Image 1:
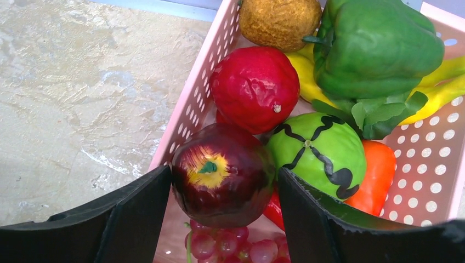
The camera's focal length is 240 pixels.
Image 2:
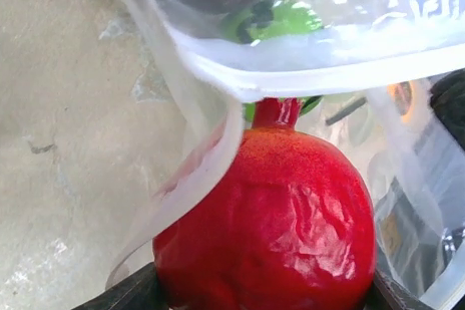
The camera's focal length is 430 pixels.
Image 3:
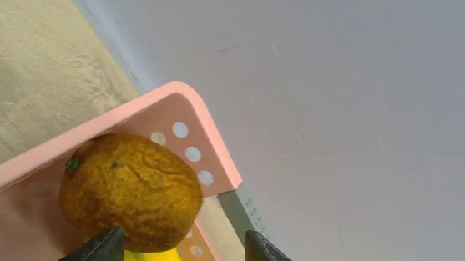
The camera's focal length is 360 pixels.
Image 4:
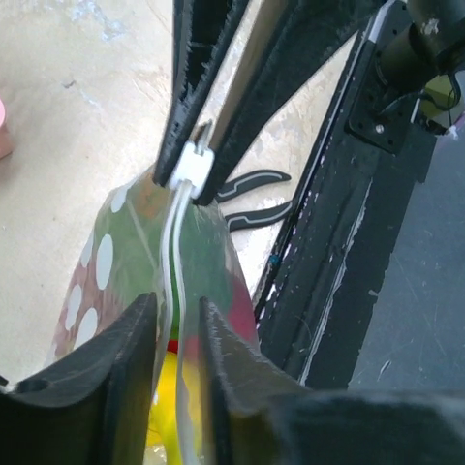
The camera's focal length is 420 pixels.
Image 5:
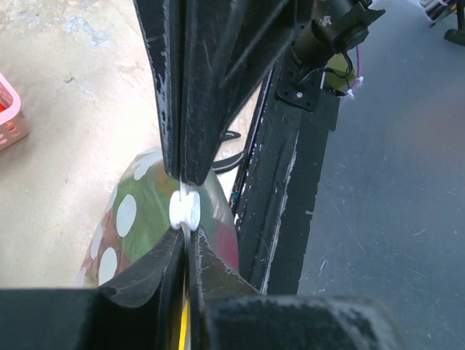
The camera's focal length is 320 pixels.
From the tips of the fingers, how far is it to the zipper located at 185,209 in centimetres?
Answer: Approximately 2.6cm.
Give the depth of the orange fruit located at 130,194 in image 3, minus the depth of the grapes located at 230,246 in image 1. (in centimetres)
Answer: -3.1cm.
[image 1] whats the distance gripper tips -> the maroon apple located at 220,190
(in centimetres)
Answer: Approximately 2.1cm.
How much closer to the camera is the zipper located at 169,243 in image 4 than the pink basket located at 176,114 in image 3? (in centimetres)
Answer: 5.6cm.
